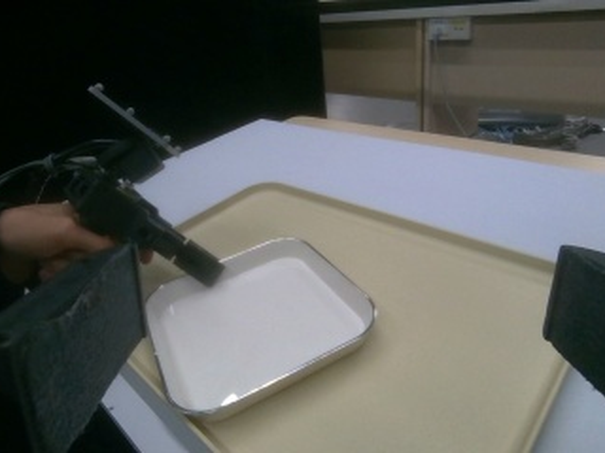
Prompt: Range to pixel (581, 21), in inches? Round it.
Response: ~38 in

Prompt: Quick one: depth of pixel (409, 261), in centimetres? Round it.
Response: ~38 cm

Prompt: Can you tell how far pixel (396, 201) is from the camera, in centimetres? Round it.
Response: ~48 cm

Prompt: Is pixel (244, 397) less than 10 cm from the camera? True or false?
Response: False

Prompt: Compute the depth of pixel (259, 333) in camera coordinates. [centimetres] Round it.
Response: ~33 cm

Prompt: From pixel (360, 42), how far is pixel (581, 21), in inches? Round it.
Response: ~24 in

